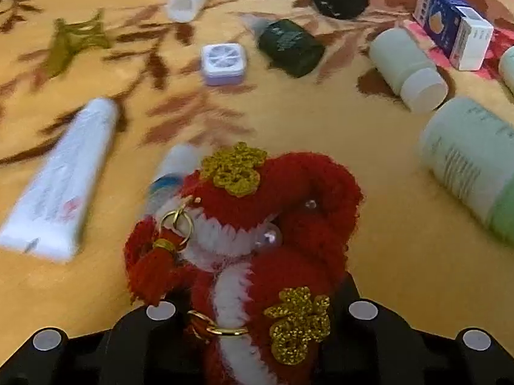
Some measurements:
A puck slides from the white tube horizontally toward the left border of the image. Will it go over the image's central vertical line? no
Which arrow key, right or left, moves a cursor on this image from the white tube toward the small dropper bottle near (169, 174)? right
